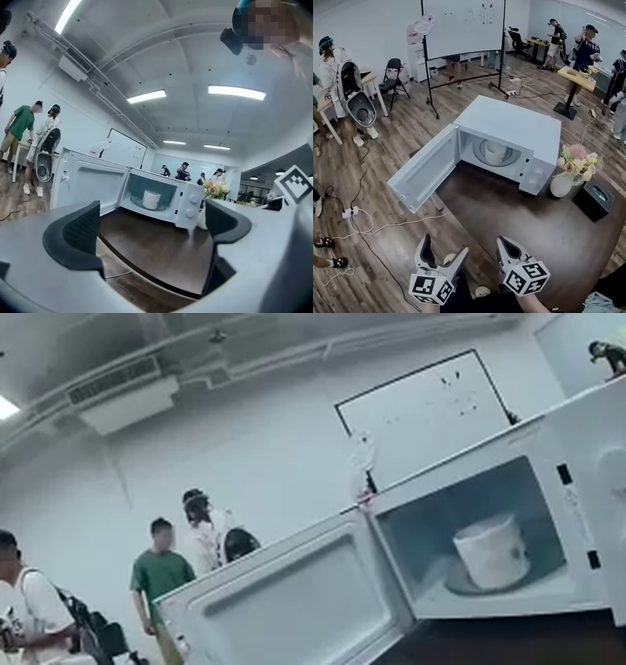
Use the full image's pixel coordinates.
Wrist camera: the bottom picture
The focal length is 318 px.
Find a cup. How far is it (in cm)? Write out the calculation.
Position in the image: (489, 547)
Opposite edges: (464, 564), (524, 544)
Apparent span = sqrt((524 - 464)^2 + (564 - 544)^2) = 63 px
Real span ≈ 9.2 cm
Distance from the camera = focal length * real span / apparent span = 318 * 9.2 / 63 = 46.4 cm
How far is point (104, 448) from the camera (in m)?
3.064
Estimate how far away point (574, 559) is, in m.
0.323
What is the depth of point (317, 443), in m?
3.642
